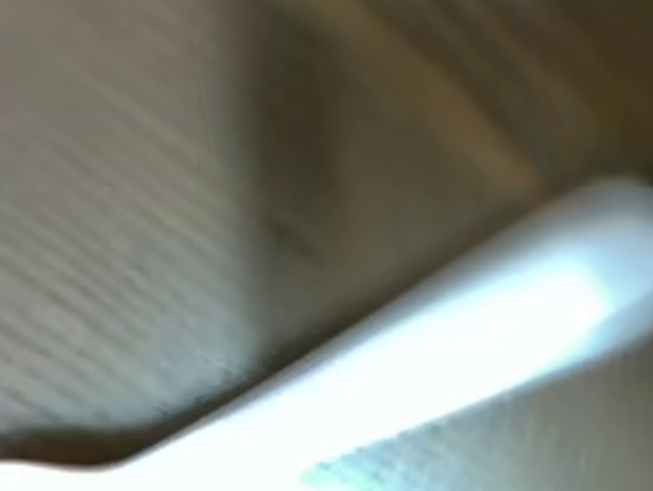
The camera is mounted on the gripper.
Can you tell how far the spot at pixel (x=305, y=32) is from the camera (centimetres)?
15.3 centimetres.
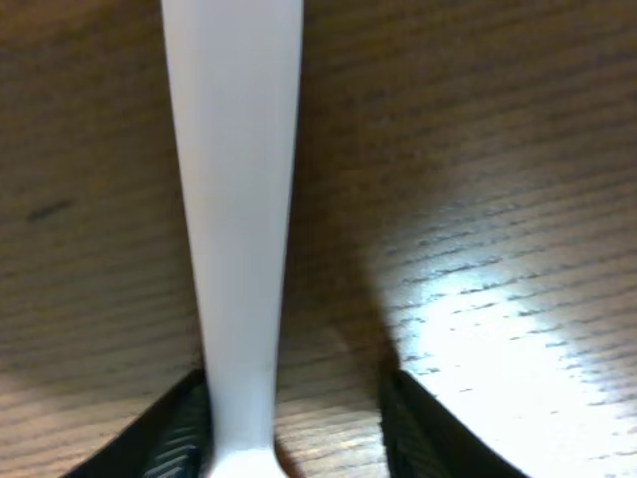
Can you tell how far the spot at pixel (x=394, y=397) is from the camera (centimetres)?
7.8 centimetres.
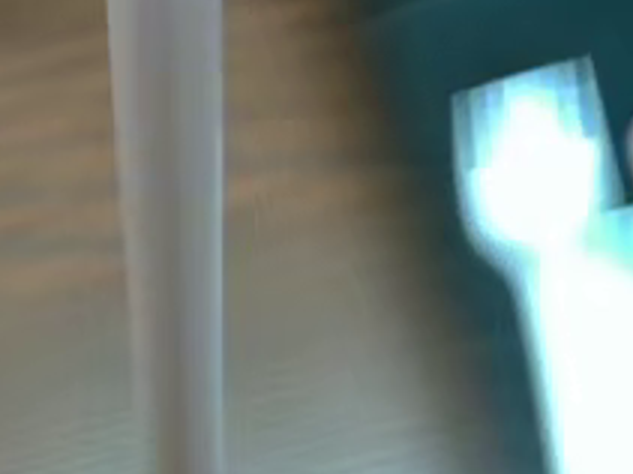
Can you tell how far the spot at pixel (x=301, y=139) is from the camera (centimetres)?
29.7 centimetres.
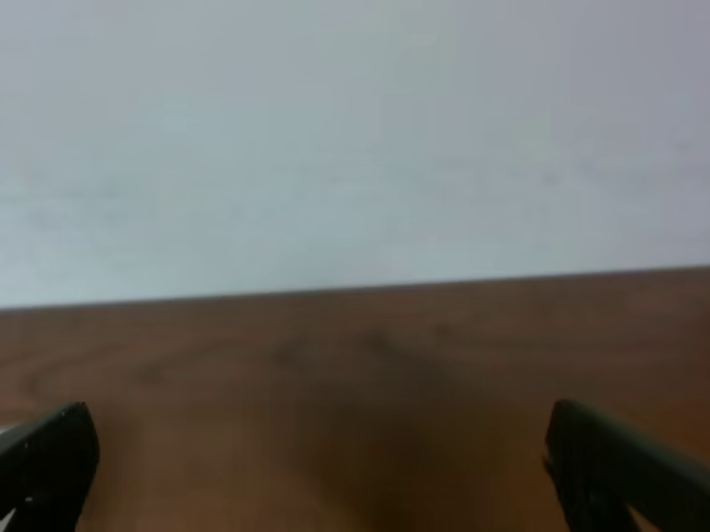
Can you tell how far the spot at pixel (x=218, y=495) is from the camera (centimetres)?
36.5 centimetres.
